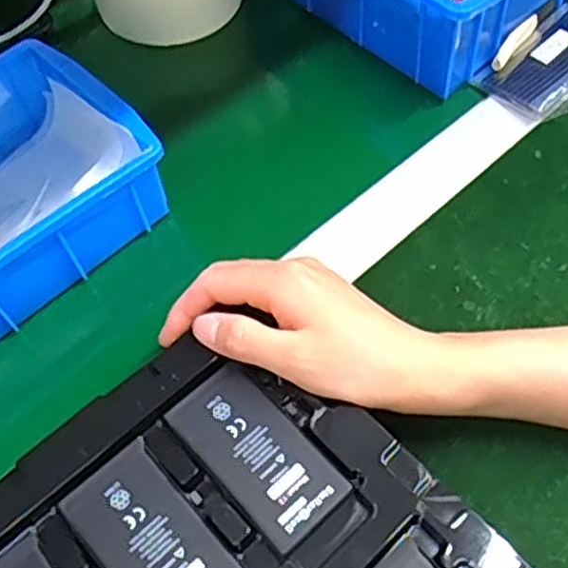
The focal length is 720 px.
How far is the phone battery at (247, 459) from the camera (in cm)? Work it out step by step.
Edges: (194, 389), (320, 522)
Physical span ≈ 8.6 cm
Span in pixels = √((320 − 194)² + (522 − 389)²) = 183 px
Distance from the camera = focal length × physical span ÷ span in pixels = 720 × 8.6 ÷ 183 = 33.8 cm
